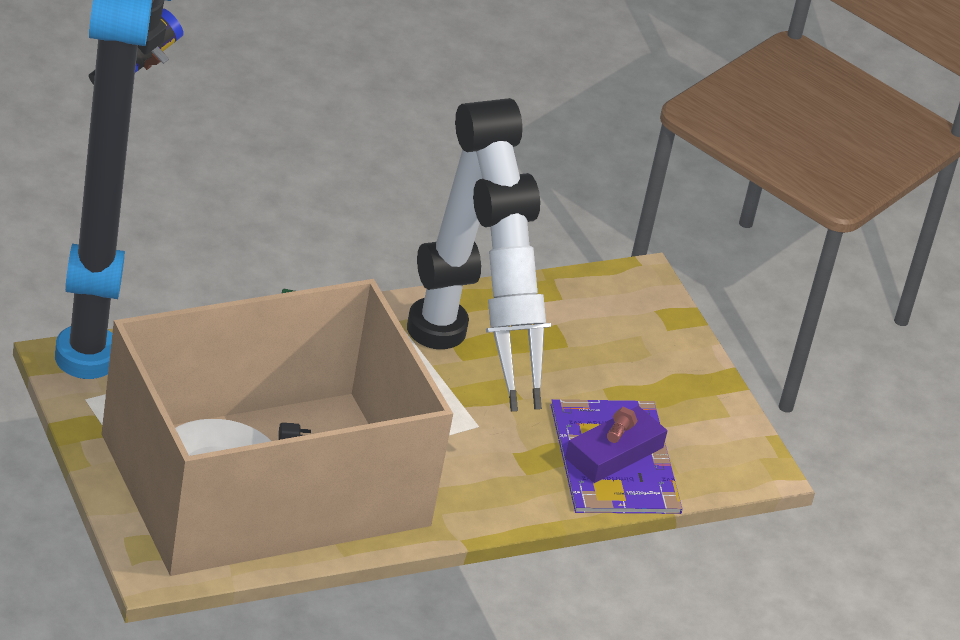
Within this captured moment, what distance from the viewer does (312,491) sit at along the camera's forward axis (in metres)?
4.815

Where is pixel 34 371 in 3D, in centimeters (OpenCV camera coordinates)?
(-65.9, 7.6, 509.2)

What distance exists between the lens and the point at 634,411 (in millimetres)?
5154

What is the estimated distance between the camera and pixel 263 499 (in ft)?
15.699

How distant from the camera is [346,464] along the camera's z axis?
4807mm

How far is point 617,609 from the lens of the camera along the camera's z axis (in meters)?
5.897

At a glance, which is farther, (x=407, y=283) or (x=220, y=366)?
(x=407, y=283)

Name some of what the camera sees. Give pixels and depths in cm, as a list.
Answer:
- charger [291,430]: 503.9 cm

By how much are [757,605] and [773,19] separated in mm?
1785

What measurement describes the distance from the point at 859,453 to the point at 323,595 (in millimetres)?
1098

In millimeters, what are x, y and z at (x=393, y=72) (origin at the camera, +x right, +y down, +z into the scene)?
(-175, -502, 6977)

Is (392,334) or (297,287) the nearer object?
(392,334)

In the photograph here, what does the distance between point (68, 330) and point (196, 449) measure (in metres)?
0.288

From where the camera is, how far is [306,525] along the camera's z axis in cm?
485.7

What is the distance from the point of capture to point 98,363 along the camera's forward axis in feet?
16.660

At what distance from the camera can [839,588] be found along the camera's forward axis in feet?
19.752

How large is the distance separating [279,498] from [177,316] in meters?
0.313

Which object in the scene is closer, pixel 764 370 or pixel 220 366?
pixel 220 366
